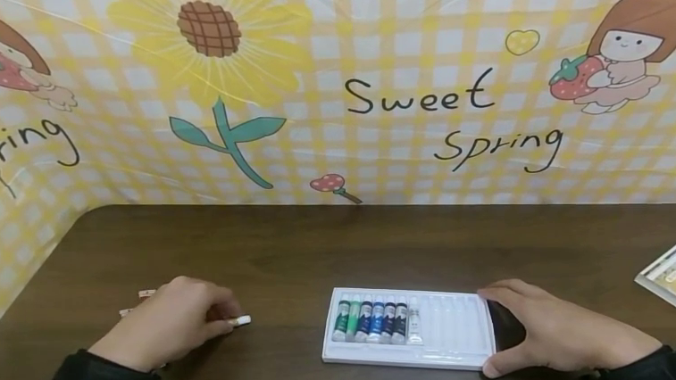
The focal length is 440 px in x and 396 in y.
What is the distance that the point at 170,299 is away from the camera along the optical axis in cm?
41.4

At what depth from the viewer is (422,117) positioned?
485mm

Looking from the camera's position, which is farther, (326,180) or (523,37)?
(326,180)

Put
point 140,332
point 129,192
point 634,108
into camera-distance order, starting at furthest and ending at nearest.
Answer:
point 129,192 → point 634,108 → point 140,332

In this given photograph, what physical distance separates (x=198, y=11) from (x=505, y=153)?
388 mm

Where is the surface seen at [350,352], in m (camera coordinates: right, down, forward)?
(0.013, 0.188, 0.446)

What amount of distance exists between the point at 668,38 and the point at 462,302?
36.9cm

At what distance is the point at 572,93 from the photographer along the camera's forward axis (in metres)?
0.468

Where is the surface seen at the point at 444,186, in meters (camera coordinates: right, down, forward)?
(0.150, -0.006, 0.606)

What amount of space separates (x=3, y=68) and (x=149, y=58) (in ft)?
0.638

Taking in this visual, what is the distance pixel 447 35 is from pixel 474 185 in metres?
0.266

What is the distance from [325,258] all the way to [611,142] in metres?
0.395

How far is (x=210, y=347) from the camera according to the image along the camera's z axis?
1.608ft

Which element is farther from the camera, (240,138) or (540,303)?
(240,138)

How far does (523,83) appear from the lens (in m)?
0.450

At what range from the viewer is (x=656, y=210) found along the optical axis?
61.4cm

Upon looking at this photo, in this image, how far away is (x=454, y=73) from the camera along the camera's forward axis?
0.439m

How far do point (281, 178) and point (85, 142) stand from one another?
25.6cm

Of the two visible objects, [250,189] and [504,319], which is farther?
[250,189]

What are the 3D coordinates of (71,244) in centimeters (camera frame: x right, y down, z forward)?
(-37.4, 8.6, 63.7)

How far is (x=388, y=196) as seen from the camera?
63.3cm

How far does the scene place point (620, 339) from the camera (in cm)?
33.4

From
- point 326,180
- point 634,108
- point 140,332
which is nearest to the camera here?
point 140,332
